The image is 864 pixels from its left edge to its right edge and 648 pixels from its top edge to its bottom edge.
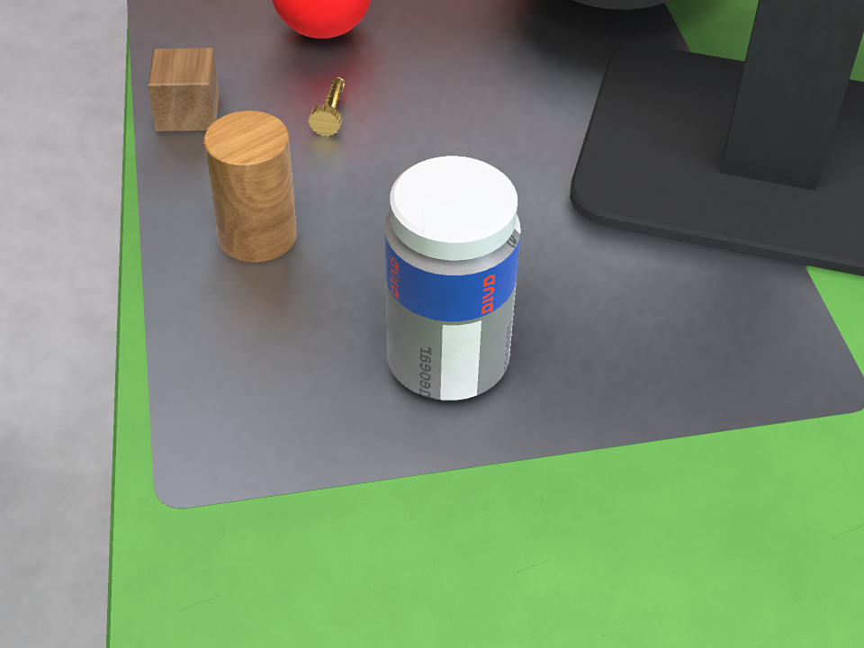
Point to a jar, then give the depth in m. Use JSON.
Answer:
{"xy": [451, 276], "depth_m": 0.593}

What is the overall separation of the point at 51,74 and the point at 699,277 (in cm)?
180.3

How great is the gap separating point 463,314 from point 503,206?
5.5cm

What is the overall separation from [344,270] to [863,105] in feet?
1.129

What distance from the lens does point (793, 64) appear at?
0.706 metres

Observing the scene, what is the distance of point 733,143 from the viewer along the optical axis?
0.754 meters

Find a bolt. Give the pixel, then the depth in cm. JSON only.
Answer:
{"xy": [328, 112], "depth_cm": 79.1}

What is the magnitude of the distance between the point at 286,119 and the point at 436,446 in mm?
268

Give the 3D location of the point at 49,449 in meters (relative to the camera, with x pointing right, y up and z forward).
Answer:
(-0.505, -0.166, 1.742)

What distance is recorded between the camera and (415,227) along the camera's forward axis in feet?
1.919

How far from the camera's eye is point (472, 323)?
619 mm

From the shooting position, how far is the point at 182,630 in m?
0.577

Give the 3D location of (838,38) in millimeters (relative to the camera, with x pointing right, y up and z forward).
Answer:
(212, 149, 688)

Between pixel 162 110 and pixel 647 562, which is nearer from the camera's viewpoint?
pixel 647 562

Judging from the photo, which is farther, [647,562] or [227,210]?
[227,210]

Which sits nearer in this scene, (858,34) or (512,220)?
(512,220)

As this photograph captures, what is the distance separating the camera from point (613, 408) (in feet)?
2.178

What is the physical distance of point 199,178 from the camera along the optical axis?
776 mm

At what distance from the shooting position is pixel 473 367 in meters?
0.643
